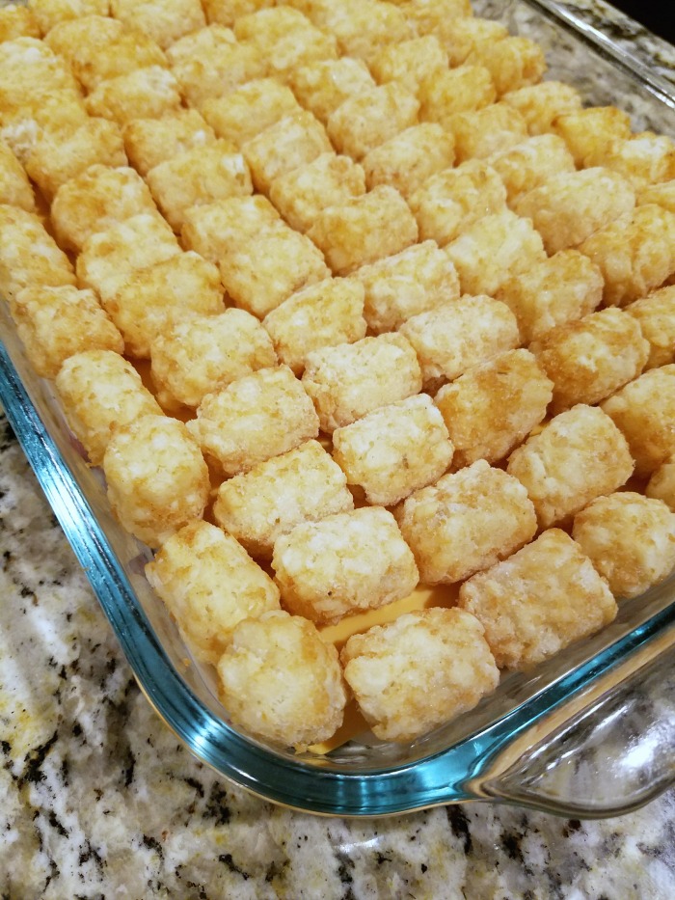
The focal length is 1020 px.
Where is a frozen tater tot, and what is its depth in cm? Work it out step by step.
Position in the image: (538, 600)
Edges: (482, 623), (600, 577)
Apparent size = sqrt((600 - 482)^2 + (623 - 577)^2) = 127 px
Real size ≈ 2.7 cm
Depth = focal length * real size / apparent size = 1020 * 2.7 / 127 = 21.7 cm
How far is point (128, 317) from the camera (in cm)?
25.6
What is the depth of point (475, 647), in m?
0.211
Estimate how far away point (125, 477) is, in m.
0.223
